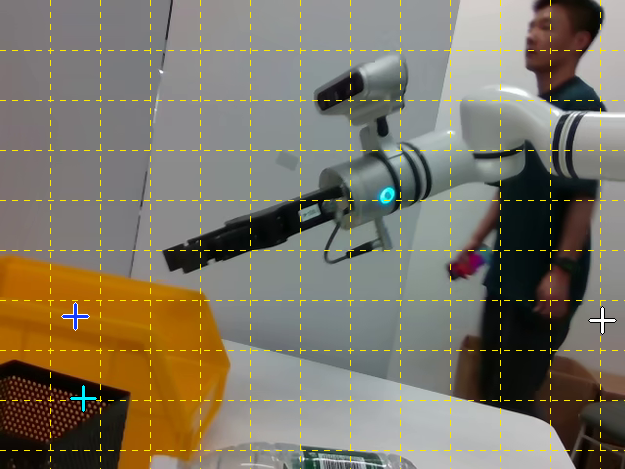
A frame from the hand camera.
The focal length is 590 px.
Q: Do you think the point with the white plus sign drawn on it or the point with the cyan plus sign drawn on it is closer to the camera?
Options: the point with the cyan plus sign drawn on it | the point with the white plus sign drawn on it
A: the point with the cyan plus sign drawn on it
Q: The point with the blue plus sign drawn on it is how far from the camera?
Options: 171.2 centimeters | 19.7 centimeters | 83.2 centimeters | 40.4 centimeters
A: 40.4 centimeters
